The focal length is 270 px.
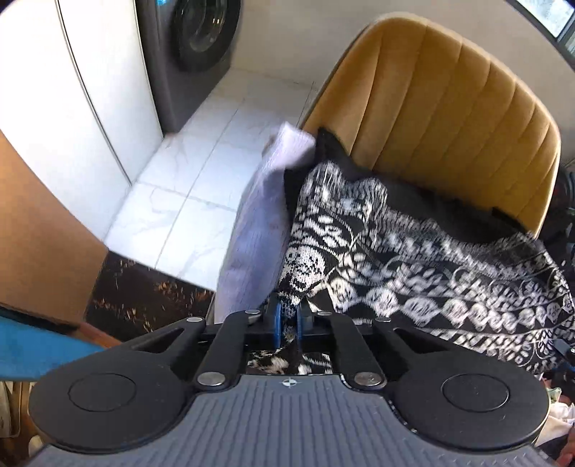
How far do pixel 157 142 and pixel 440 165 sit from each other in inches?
42.01

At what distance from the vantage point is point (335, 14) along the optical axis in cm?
91.0

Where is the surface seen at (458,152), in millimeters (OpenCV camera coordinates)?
(237, -121, 311)

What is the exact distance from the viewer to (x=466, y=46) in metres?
0.21

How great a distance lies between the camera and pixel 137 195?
0.91 meters

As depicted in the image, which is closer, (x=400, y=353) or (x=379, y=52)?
(x=400, y=353)

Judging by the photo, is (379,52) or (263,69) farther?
(263,69)

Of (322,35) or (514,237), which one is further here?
(322,35)

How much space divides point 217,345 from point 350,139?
30.8 centimetres

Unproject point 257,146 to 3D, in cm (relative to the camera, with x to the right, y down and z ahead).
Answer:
(-13.6, -39.0, 108.8)

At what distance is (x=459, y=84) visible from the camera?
251 millimetres

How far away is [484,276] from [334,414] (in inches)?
12.43

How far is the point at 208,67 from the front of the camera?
0.98m

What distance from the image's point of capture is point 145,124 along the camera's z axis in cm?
86.4

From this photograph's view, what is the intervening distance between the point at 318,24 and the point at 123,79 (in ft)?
2.98

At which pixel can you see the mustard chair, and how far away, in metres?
[449, 108], 0.278 metres

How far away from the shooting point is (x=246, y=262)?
22.1 centimetres

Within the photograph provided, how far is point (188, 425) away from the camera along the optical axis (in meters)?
0.04
